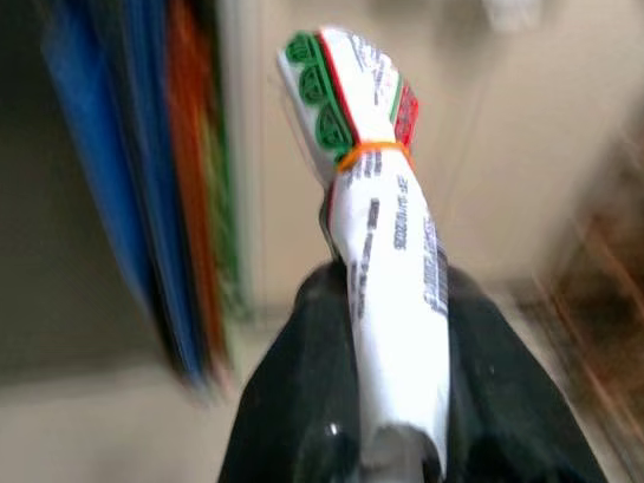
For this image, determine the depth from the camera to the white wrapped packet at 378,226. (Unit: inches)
2.8 in
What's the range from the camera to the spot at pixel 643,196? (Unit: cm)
77.6 cm
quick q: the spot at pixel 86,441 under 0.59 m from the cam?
No
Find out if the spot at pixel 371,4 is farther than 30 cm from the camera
Yes
